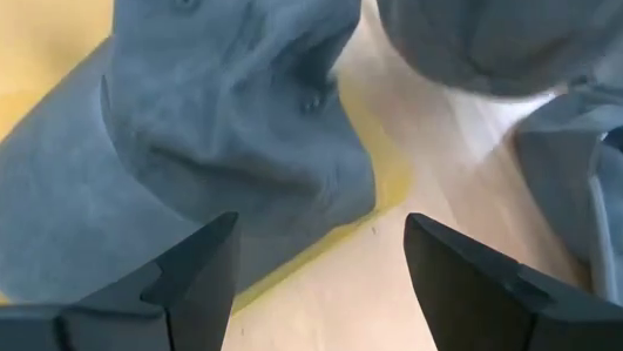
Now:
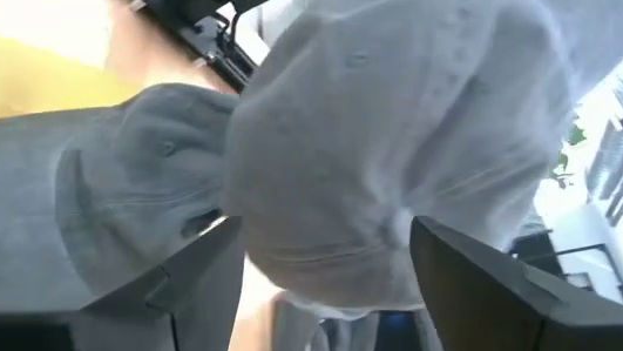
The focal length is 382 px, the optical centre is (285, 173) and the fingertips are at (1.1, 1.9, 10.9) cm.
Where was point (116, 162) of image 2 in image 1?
[128, 58]
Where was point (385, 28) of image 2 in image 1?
out of view
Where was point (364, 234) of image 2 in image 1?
out of view
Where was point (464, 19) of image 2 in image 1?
out of view
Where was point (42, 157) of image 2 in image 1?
[85, 105]
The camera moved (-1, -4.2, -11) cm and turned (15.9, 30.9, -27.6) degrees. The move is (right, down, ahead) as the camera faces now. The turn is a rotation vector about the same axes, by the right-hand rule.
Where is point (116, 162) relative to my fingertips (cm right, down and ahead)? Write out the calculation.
Match in image 1: (128, 58)
Lens distortion: small
Without the rotation = (128, 58) rotated by (-15.9, -30.9, 27.6) degrees = (-90, 4)
Parallax in x = -90 − 116 = -206 px
Pixels from centre = -90 − 285 = -375 px
Depth = (focal length × move right − pixels from centre × move ahead) / parallax = (382 × (-1) − (-375) × (-11)) / (-206) = (-382 − 4125) / (-206) = -4507 / (-206) = 21.9 cm
Right of the camera = (x − centre x) × depth / focal length = (116 − 285) × 21.9 / 382 = -9.7 cm
Down from the camera = (y − centre y) × depth / focal length = (162 − 173) × 21.9 / 382 = -0.6 cm
From the fingertips = (right, down, depth) − fingertips = (-9.7, -0.6, 21.9) − (1.1, 1.9, 10.9) = (-10.8, -2.5, 11.0) cm
Is that point where the fingertips would close? no
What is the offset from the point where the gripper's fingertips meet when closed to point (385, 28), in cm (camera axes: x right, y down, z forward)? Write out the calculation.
Match in image 1: out of view, so can't triangulate
Depth by eye ≈ 13.5 cm
Right of the camera = (x − centre x) × depth / focal length = (385 − 285) × 13.5 / 382 = 3.5 cm
Down from the camera = (y − centre y) × depth / focal length = (28 − 173) × 13.5 / 382 = -5.1 cm
From the fingertips = (right, down, depth) − fingertips = (3.5, -5.1, 13.5) − (1.1, 1.9, 10.9) = (2.4, -7.0, 2.6) cm
Is that point where the fingertips would close? no
